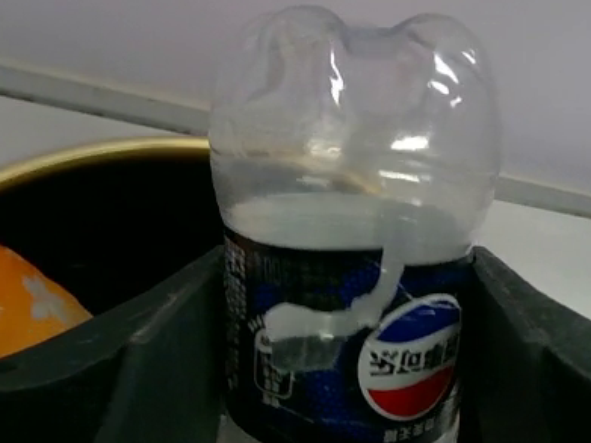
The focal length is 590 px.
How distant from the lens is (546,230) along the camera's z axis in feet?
1.820

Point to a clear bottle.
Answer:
[346, 260]

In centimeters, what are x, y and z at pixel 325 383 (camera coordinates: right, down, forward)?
(0.6, 3.0, 11.1)

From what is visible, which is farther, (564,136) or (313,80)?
(564,136)

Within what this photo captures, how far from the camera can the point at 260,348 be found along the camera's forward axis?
0.115m

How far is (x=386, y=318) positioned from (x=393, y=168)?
0.028 metres

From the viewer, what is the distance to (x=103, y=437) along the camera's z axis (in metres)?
0.077

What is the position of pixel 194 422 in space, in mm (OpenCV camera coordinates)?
(-18, 36, 112)

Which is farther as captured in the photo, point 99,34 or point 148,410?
point 99,34

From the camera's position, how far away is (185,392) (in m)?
0.107

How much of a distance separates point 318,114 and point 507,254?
0.461 m

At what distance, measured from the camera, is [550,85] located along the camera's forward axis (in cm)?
46.3

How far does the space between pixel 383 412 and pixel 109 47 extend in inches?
17.42

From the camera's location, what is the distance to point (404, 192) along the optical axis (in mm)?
110

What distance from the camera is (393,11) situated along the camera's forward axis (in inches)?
16.47

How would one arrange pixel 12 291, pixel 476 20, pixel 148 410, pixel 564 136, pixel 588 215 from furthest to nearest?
pixel 588 215
pixel 564 136
pixel 476 20
pixel 12 291
pixel 148 410

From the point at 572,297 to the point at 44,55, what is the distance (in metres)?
0.504

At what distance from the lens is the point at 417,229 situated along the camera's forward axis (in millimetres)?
107
